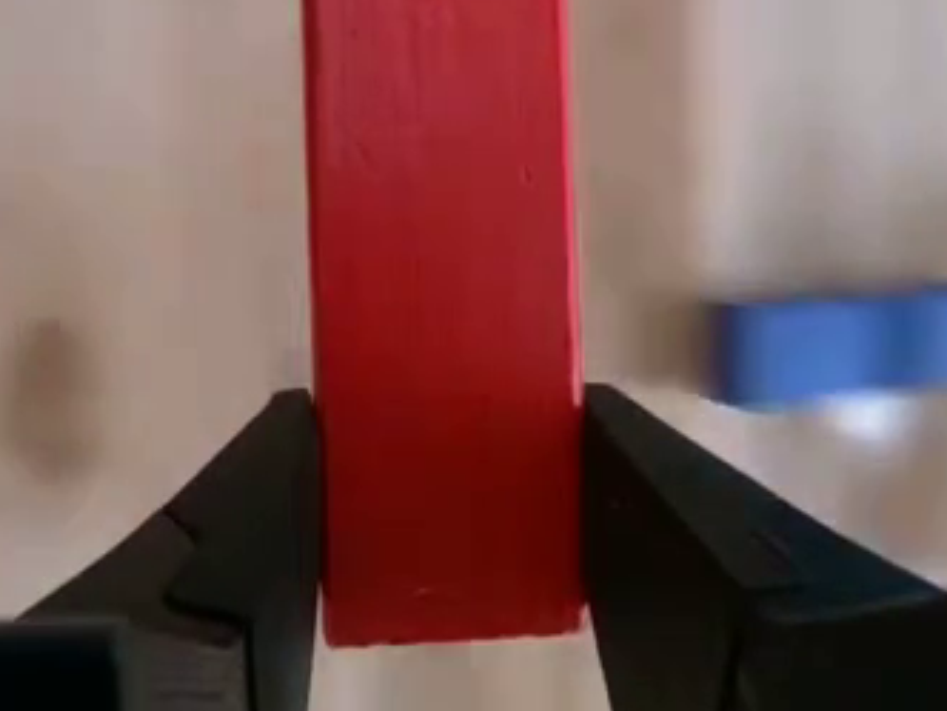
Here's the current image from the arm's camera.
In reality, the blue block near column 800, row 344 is 2.5 centimetres wide.
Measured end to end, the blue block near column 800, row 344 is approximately 4.2 centimetres.
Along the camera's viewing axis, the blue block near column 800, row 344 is 21.5 centimetres out.
